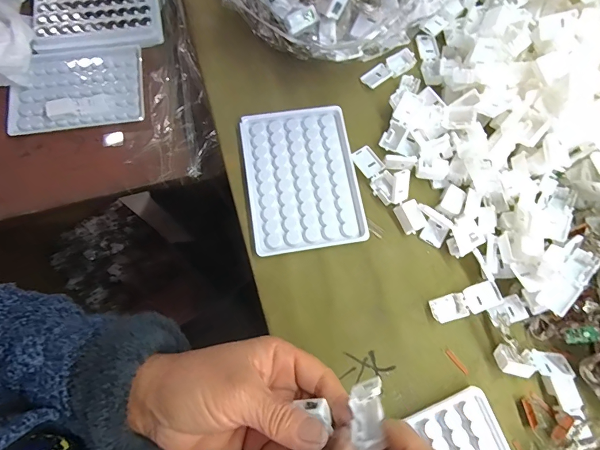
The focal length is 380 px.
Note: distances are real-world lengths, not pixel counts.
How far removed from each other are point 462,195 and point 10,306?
14.64 inches

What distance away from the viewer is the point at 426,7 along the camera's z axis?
13.37 inches

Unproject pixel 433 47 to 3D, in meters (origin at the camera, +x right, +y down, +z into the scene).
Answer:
(0.134, -0.177, 0.369)

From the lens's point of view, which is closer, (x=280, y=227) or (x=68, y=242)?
(x=280, y=227)

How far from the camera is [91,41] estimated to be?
15.50 inches

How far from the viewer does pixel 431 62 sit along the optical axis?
36.5cm

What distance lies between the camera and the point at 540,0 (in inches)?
13.19

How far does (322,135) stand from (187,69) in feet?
0.55

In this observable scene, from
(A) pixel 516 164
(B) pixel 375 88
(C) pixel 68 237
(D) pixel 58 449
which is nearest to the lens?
(D) pixel 58 449

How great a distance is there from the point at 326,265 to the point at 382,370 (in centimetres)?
9.1

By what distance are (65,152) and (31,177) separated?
3.7cm

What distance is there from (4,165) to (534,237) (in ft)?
1.56

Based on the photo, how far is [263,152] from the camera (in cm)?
33.6

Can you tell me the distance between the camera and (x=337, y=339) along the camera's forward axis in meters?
0.30

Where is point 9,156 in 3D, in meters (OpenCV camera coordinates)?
(-0.280, -0.067, 0.374)

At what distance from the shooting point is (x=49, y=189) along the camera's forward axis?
366mm

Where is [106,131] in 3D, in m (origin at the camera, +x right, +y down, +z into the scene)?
(-0.194, -0.095, 0.386)

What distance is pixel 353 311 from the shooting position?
30.5 centimetres

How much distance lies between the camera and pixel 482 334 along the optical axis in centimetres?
30.4

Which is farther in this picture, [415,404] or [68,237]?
[68,237]

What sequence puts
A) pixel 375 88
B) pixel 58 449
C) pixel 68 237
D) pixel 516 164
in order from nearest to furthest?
pixel 58 449 < pixel 516 164 < pixel 375 88 < pixel 68 237

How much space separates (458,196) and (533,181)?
0.06m

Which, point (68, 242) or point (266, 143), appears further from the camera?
point (68, 242)
